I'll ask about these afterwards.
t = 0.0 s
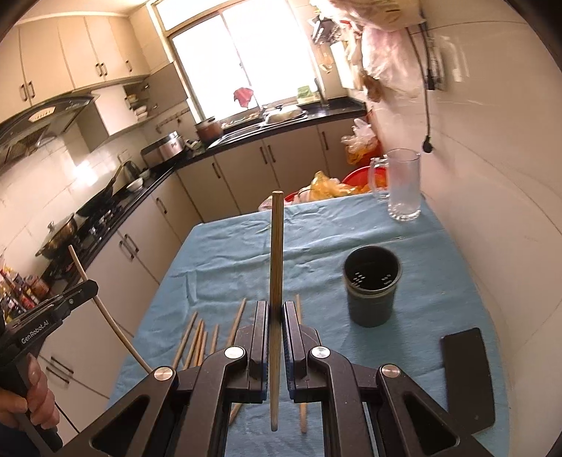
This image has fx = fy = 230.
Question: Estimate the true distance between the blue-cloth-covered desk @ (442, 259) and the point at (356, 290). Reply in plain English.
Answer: A straight line from the blue-cloth-covered desk @ (442, 259) to the point at (356, 290) would be 0.238m long.

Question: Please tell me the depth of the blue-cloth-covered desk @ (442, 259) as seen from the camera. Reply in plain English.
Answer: The z-distance from the camera to the blue-cloth-covered desk @ (442, 259) is 0.356m.

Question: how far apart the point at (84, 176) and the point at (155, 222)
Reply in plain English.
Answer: Measured point to point, the point at (84, 176) and the point at (155, 222) are 0.794m apart.

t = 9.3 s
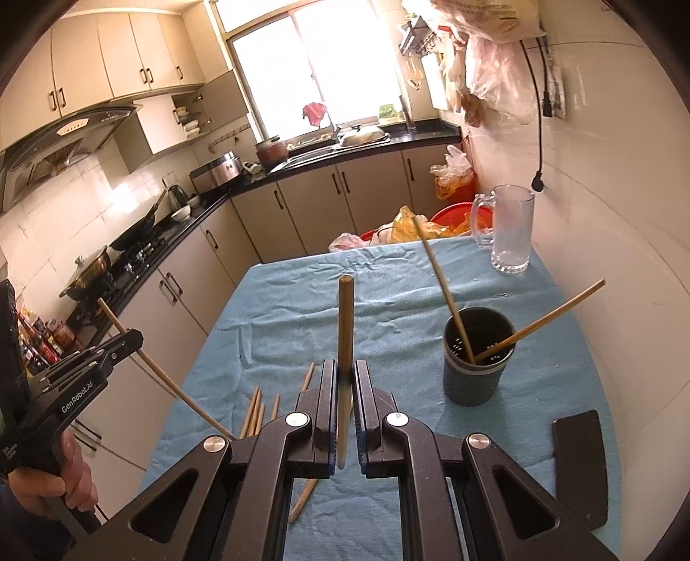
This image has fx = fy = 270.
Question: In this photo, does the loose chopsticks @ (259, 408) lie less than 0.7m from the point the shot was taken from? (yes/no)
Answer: yes

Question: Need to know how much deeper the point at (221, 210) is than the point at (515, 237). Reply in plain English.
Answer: The point at (221, 210) is farther from the camera than the point at (515, 237) by 1.072m.

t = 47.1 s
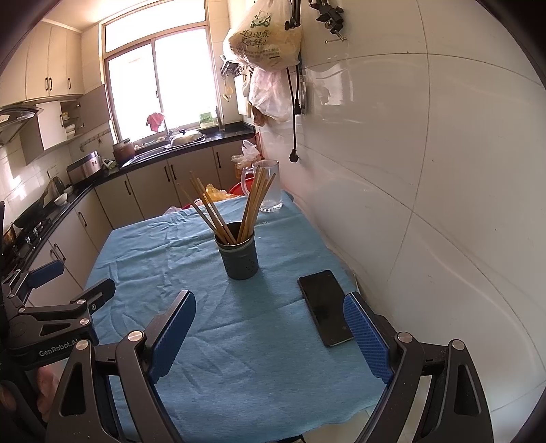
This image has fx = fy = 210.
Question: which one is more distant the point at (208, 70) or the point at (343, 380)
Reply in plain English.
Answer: Comparing the point at (208, 70) with the point at (343, 380), the object at greater depth is the point at (208, 70).

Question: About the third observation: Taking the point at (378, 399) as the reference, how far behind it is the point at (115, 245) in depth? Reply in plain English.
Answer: With the point at (378, 399) set to zero depth, the point at (115, 245) sits at 0.380m.

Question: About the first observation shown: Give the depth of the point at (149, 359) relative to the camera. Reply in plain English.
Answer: The image puts the point at (149, 359) at a depth of 0.344m.

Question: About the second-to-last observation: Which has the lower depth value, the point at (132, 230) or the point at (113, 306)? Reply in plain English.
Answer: Of the point at (113, 306) and the point at (132, 230), the one nearer the lens is the point at (113, 306).

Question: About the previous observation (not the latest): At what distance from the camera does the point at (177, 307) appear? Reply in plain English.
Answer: The estimated depth of the point at (177, 307) from the camera is 1.085m.

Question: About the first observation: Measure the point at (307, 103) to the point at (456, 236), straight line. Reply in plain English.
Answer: distance from the point at (307, 103) to the point at (456, 236) is roughly 1.627m

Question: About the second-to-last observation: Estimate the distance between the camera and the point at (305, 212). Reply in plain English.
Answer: The point at (305, 212) sits 1.552m from the camera.

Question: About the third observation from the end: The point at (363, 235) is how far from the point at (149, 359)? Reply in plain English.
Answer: Between the point at (149, 359) and the point at (363, 235), the distance is 0.522m.

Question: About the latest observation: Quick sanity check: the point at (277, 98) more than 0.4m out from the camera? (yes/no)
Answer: yes

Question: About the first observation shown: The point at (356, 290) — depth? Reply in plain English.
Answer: The point at (356, 290) appears at a camera distance of 0.264m.

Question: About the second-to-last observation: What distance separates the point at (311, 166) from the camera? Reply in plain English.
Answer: The camera's distance to the point at (311, 166) comes out to 1.349m.

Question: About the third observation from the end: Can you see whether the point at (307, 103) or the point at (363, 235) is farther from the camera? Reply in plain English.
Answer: Of the point at (307, 103) and the point at (363, 235), the more remote from the camera is the point at (307, 103).

